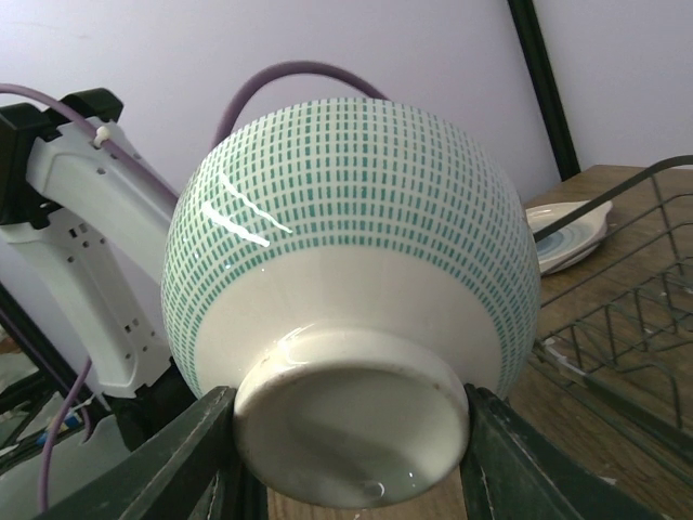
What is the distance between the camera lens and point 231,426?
7.2 cm

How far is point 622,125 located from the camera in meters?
0.688

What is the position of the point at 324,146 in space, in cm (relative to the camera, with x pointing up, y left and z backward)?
(2.4, 0.4, -8.9)

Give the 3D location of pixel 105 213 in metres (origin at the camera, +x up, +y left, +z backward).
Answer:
(0.034, 0.176, -0.310)

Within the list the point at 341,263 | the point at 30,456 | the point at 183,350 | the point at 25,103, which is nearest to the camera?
the point at 341,263

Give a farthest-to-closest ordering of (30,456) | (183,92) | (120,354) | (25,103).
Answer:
(30,456)
(183,92)
(120,354)
(25,103)

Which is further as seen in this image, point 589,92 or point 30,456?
point 30,456

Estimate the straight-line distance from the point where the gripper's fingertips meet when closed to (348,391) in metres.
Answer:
0.018

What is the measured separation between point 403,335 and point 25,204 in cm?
36.1

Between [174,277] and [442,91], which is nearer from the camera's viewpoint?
[174,277]

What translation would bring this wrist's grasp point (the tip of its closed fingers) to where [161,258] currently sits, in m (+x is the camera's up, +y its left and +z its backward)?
(0.036, 0.137, -0.217)

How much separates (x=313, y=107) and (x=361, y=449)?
0.250ft

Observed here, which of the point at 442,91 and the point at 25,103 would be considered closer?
the point at 25,103

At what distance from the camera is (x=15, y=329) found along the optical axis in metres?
0.699

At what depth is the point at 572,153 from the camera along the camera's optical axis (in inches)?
32.56

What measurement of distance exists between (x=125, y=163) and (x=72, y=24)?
1.599 ft

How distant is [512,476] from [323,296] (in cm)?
4.3

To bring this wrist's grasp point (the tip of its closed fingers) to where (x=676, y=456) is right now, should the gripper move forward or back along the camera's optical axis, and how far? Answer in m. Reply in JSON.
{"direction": "forward", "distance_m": 0.188}

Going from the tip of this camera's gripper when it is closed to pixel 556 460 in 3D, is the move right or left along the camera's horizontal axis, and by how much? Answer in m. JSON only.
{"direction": "right", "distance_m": 0.029}

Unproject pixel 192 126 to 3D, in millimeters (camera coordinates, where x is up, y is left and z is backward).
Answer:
(221, 252, -696)

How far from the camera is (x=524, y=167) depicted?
841 mm

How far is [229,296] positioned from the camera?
88 mm

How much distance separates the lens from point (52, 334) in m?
0.737

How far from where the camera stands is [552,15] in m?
0.704

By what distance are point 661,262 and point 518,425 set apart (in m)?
0.508

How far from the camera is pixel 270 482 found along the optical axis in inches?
3.51

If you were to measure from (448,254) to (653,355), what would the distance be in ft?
1.245
